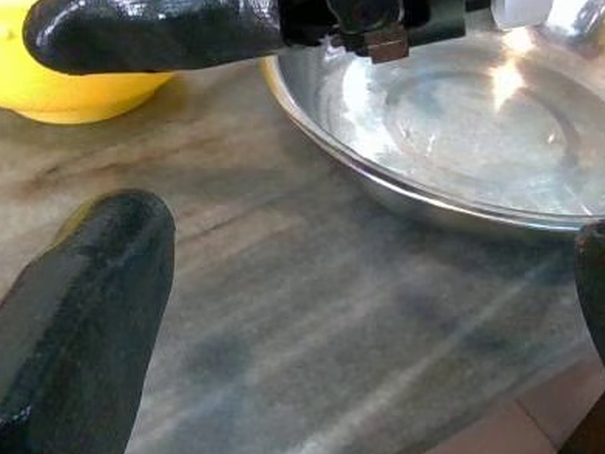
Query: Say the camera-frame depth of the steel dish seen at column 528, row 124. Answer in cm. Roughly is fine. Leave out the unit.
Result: 22
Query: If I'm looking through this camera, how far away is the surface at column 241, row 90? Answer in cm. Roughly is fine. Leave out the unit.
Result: 23
